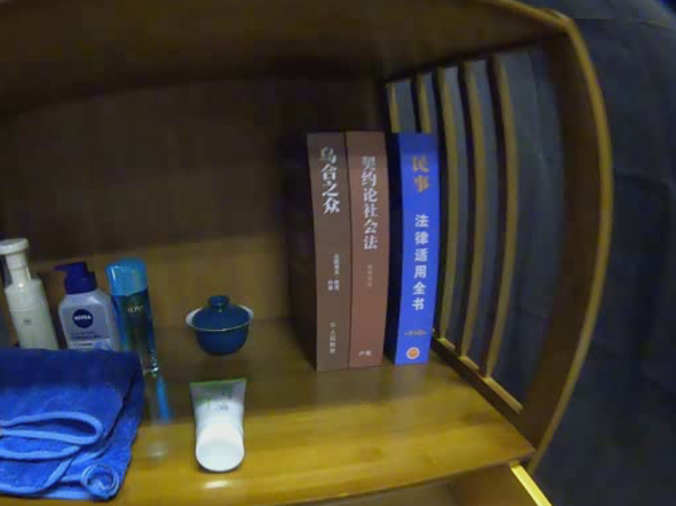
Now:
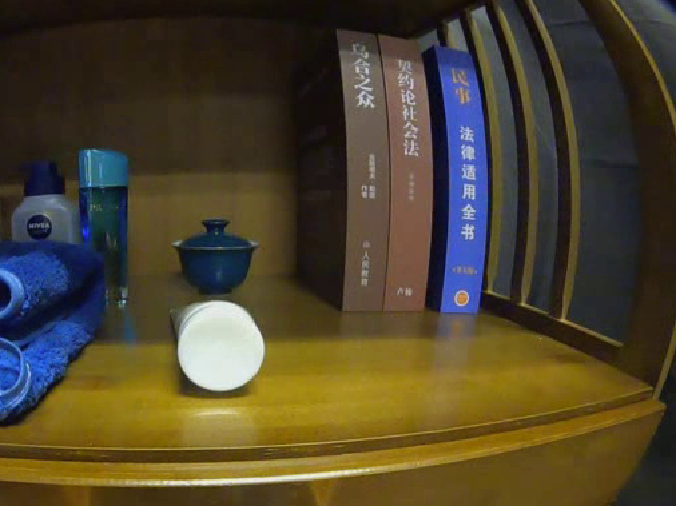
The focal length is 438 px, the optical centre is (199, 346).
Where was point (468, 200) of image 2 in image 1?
[419, 279]
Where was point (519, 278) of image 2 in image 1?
[462, 329]
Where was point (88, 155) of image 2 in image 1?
[113, 271]
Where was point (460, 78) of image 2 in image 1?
[420, 164]
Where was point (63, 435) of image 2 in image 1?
[139, 504]
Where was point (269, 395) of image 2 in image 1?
[250, 469]
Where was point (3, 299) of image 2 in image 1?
[91, 431]
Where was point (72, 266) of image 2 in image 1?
[122, 383]
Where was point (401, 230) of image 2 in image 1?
[361, 309]
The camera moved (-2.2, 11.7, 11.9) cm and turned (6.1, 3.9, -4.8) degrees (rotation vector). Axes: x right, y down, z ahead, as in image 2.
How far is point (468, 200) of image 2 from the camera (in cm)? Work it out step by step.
In image 1: (419, 279)
Lens distortion: too large to triangulate
Estimated depth ≈ 28.3 cm
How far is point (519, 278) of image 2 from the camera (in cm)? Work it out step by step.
In image 1: (462, 329)
Lens distortion: too large to triangulate
Estimated depth ≈ 28.2 cm
